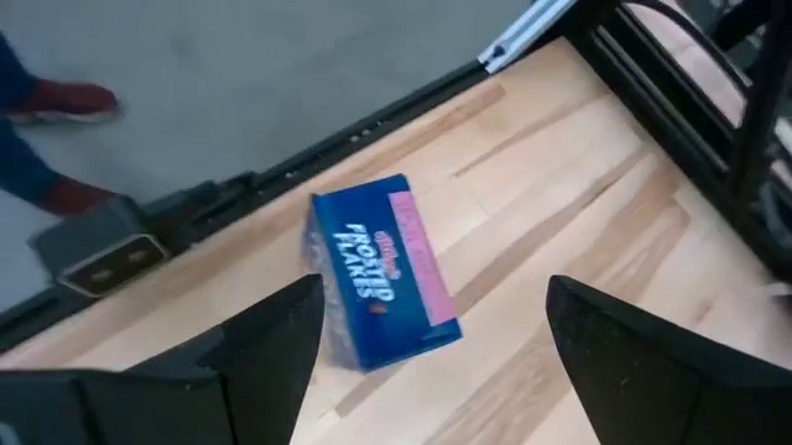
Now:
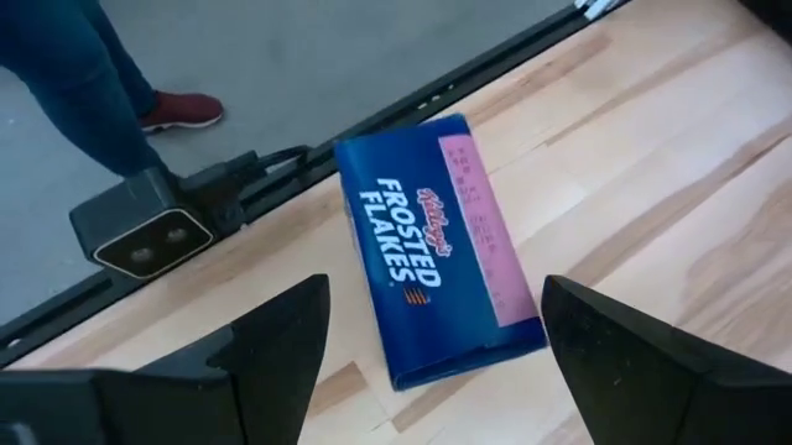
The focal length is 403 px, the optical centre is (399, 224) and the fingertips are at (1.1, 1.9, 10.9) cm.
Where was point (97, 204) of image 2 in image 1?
[61, 232]
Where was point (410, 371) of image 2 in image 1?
[373, 361]
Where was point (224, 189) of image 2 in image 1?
[184, 214]
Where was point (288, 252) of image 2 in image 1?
[238, 268]
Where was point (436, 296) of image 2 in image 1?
[390, 307]
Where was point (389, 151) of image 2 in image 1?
[354, 204]
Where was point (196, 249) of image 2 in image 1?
[149, 267]
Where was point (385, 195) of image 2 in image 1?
[352, 236]
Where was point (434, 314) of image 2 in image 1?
[389, 320]
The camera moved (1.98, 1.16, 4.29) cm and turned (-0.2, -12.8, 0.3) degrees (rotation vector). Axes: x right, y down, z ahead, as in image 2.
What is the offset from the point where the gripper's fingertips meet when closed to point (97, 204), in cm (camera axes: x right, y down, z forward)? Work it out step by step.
In image 1: (61, 232)
Lens distortion: small
With the camera's turn undone = (61, 232) rotated by (0.2, 12.8, -0.3) degrees = (192, 231)
Disparity in x = 192 - 97 = 95 px
Pixels from centre = 192 - 399 = -207 px
Depth = (focal length * move right - pixels from centre * move ahead) / disparity = (403 * 1.98 - (-207) * 4.29) / 95 = (797.94 - (-888.03)) / 95 = 1685.97 / 95 = 17.7 cm
Right of the camera ~ -13.4 cm
Down from the camera ~ -0.9 cm
From the fingertips = (right, down, depth) - fingertips = (-13.4, -0.9, 17.7) - (1.1, 1.9, 10.9) = (-14.5, -2.8, 6.8) cm
Would closing now pinch that exact spot? no
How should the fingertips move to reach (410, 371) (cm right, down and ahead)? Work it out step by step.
In image 1: (373, 361)
Lens distortion: small
With the camera's turn undone = (373, 361) rotated by (0.2, 12.8, -0.3) degrees = (464, 361)
Disparity in x = 464 - 410 = 54 px
Pixels from centre = 464 - 399 = 65 px
Depth = (focal length * move right - pixels from centre * move ahead) / disparity = (403 * 1.98 - 65 * 4.29) / 54 = (797.94 - 278.85) / 54 = 519.09 / 54 = 9.6 cm
Right of the camera = (x - centre x) * depth / focal length = (410 - 399) * 9.6 / 403 = 0.3 cm
Down from the camera = (y - centre y) * depth / focal length = (371 - 224) * 9.6 / 403 = 3.5 cm
From the fingertips = (right, down, depth) - fingertips = (0.3, 3.5, 9.6) - (1.1, 1.9, 10.9) = (-0.8, 1.6, -1.3) cm
Would closing now pinch that exact spot? maybe
